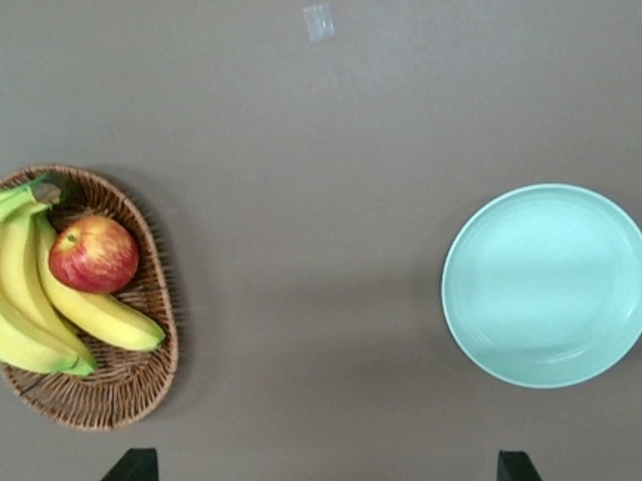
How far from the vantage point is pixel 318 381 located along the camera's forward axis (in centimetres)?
60.2

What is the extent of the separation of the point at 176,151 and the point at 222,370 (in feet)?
0.76

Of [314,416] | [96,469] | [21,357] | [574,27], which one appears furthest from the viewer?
[96,469]

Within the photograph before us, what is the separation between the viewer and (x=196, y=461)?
642mm

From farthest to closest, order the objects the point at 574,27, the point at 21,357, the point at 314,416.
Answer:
the point at 314,416, the point at 21,357, the point at 574,27

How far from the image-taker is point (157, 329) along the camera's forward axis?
581 mm

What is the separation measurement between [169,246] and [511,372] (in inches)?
14.44

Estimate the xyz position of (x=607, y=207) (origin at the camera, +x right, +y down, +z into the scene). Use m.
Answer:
(0.262, -0.030, 0.504)

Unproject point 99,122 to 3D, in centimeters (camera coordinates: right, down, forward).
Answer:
(-22.0, -11.8, 59.1)

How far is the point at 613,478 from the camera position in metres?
0.57

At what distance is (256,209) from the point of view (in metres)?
0.58

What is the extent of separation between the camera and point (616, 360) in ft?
1.71

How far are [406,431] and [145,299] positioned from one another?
11.93 inches

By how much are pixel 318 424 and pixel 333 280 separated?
0.521 feet

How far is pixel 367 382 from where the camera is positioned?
1.946 feet

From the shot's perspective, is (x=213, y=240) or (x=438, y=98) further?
(x=213, y=240)

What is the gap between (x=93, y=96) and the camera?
1.927 feet

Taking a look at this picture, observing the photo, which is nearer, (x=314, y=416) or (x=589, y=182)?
(x=589, y=182)

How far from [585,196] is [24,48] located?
561 mm

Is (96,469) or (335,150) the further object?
(96,469)

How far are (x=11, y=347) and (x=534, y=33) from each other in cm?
55.8

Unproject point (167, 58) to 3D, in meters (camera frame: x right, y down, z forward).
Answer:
(-0.147, -0.176, 0.568)

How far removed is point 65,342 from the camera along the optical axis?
566 mm
